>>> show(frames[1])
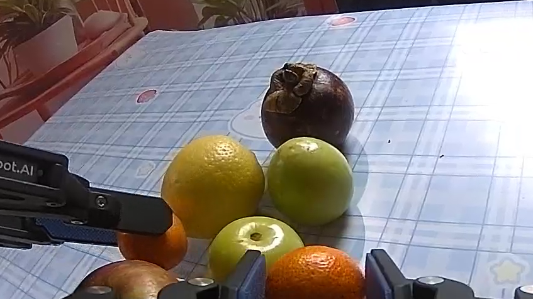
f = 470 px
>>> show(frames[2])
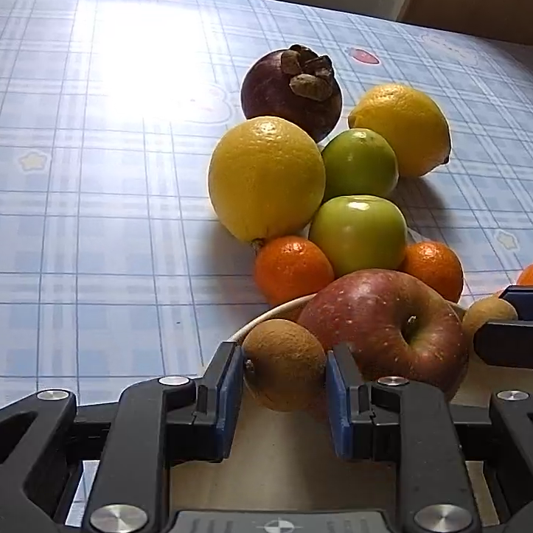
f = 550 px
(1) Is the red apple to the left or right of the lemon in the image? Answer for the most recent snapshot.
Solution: Right
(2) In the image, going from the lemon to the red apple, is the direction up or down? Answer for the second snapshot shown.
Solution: Down
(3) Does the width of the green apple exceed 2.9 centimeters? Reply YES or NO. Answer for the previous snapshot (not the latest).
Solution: YES
